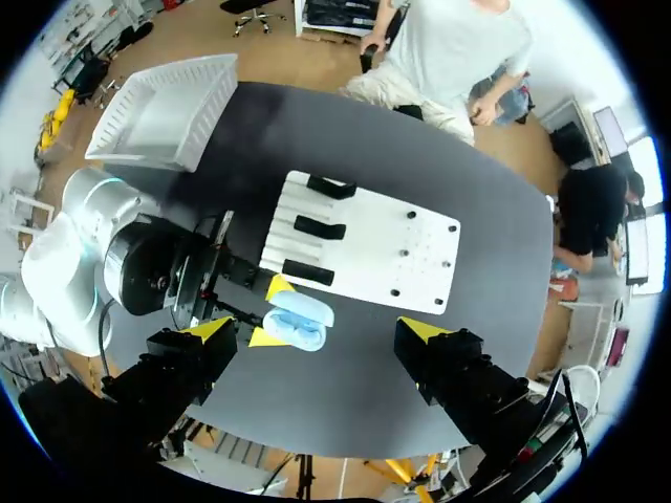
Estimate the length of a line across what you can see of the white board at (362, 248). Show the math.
Actual span ≈ 15.9 cm
Edge pixels: (349, 297), (377, 194)
Span in the image = √((377 − 349)² + (297 − 194)²) = 107 px
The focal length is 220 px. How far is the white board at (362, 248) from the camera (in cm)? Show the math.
Distance from the camera = focal length × actual span / span in the image = 220 × 15.9 / 107 = 32.7 cm
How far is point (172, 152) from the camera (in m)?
0.33
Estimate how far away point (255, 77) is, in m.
1.17
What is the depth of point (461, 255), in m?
0.33
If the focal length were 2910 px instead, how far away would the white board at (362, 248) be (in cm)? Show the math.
Distance from the camera = focal length × actual span / span in the image = 2910 × 15.9 / 107 = 432.4 cm
